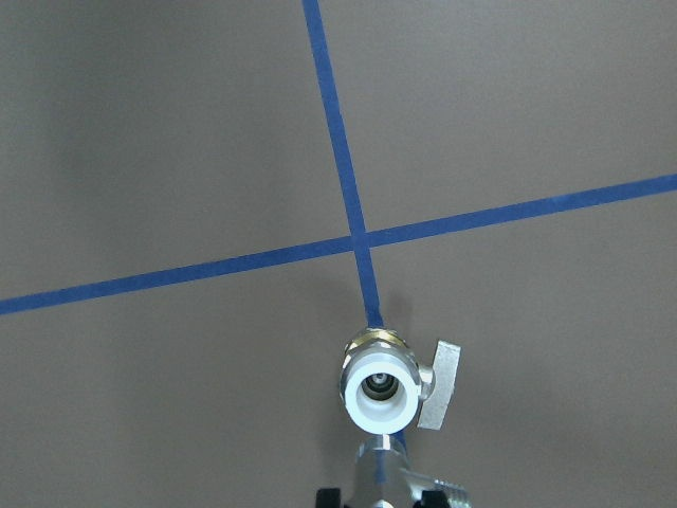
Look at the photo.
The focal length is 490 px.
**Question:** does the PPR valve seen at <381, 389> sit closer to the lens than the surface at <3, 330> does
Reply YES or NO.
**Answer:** YES

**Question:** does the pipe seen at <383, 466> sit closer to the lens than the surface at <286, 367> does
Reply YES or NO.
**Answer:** YES

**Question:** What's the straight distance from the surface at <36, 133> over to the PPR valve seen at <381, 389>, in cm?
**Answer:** 28.4 centimeters

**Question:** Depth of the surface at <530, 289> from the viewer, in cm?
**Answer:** 30.4 centimeters

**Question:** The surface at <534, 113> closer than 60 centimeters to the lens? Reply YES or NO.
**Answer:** YES

